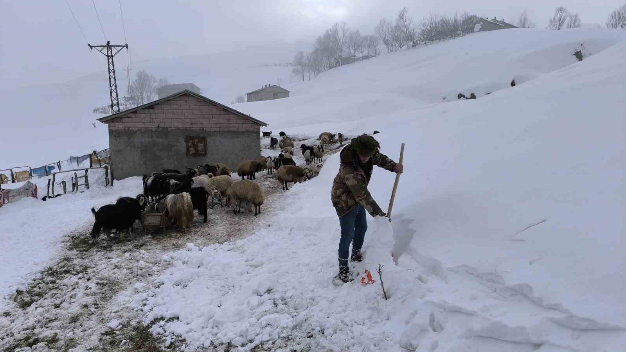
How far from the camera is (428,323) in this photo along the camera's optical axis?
127 inches

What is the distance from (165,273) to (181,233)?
2.58 m

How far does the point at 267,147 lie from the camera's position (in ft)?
77.3

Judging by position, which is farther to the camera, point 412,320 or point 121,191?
point 121,191

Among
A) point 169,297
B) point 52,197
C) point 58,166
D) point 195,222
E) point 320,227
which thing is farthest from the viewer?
point 58,166

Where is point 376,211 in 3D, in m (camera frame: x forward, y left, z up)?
(3.94, -0.76, -0.43)

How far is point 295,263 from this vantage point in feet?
17.6

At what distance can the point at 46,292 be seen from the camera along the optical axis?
209 inches

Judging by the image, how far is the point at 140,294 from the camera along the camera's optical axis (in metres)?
4.90

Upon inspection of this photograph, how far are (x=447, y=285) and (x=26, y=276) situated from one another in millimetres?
6974

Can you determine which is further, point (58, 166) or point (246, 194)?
point (58, 166)

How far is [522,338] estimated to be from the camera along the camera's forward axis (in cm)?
265

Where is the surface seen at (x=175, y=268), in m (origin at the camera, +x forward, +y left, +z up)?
(5.76, 2.38, -1.61)

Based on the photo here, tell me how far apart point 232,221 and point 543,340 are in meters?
7.56

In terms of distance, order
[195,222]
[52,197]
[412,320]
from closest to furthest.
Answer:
[412,320] < [195,222] < [52,197]

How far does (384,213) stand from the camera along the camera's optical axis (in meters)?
4.13

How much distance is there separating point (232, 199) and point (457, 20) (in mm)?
80681

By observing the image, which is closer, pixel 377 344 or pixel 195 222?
pixel 377 344

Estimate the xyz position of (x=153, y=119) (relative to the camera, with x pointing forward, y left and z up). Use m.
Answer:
(15.02, 7.22, 2.54)

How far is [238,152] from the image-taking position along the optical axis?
54.6ft

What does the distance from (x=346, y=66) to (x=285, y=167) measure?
2589 inches

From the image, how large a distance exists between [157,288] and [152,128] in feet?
38.3

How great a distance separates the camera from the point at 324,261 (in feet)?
17.0
